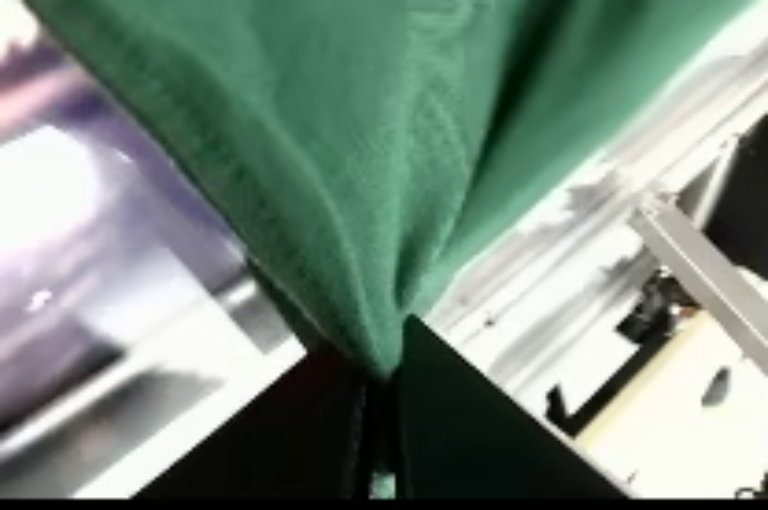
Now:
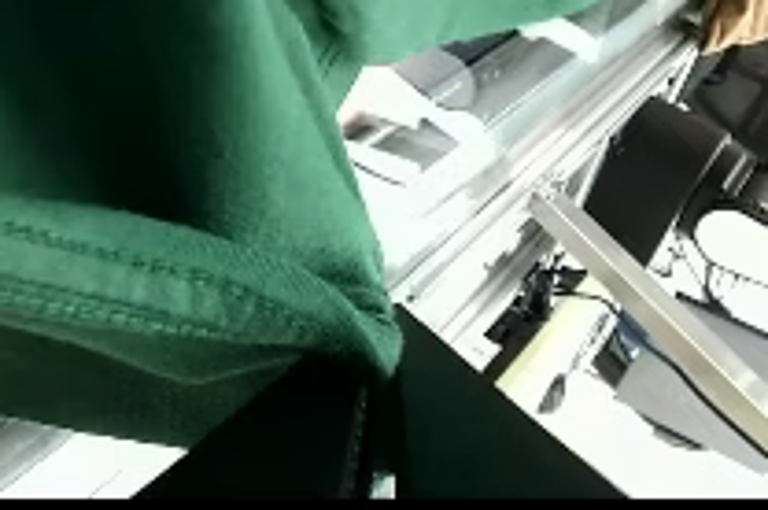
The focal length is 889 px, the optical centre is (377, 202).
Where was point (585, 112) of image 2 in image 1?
[704, 114]
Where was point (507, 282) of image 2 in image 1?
[625, 289]
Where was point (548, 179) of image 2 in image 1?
[655, 190]
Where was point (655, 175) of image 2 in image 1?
out of view
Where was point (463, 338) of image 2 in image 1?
[571, 349]
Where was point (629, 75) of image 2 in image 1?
[764, 68]
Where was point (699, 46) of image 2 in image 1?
out of view
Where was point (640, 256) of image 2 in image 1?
out of view
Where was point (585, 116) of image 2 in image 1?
[704, 118]
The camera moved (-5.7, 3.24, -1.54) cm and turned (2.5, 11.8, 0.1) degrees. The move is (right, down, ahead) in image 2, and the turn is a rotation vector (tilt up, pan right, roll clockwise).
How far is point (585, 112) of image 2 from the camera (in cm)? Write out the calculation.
Match in image 1: (704, 114)
Lens distortion: small
Without the rotation = (704, 114) rotated by (-2.5, -11.8, -0.1) degrees = (507, 156)
Disparity in x = 507 - 585 = -78 px
Pixels from centre = 507 - 377 = 130 px
Depth = (focal length * move right - pixels from centre * move ahead) / disparity = (889 * (-5.7) - 130 * (-1.54)) / (-78) = (-5067.3 - (-200.2)) / (-78) = -4867.1 / (-78) = 62.4 cm
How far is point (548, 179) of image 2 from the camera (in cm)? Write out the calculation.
Match in image 1: (655, 190)
Lens distortion: small
Without the rotation = (655, 190) rotated by (-2.5, -11.8, -0.1) degrees = (464, 228)
Disparity in x = 464 - 548 = -84 px
Pixels from centre = 464 - 377 = 87 px
Depth = (focal length * move right - pixels from centre * move ahead) / disparity = (889 * (-5.7) - 87 * (-1.54)) / (-84) = (-5067.3 - (-133.98)) / (-84) = -4933.32 / (-84) = 58.7 cm
